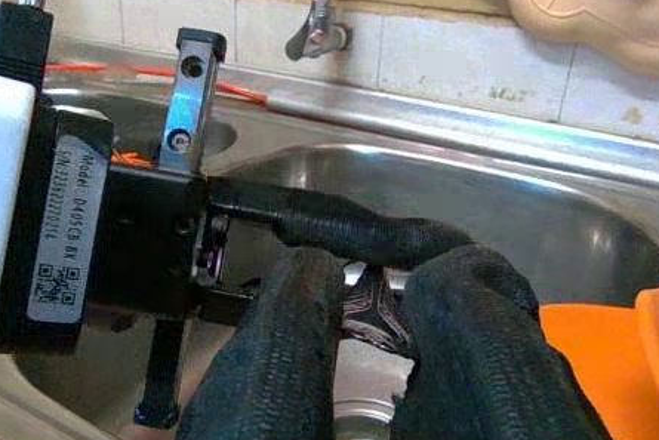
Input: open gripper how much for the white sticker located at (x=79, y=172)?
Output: approximately 11 millimetres
